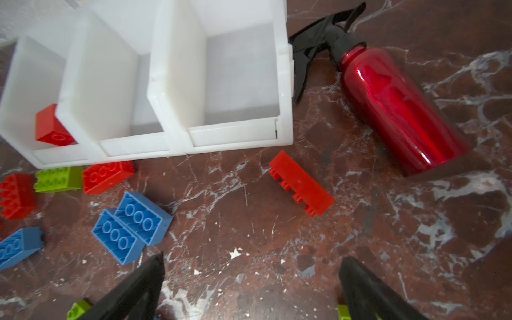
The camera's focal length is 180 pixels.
To get the red spray bottle located at (396,108) out of the picture by the longest sideways route, do I slide it right or left?
Left.
If the image were flipped only top to bottom, which side of the red spray bottle located at (396,108) would the red lego located at (302,182) be on, left or right?
Left.
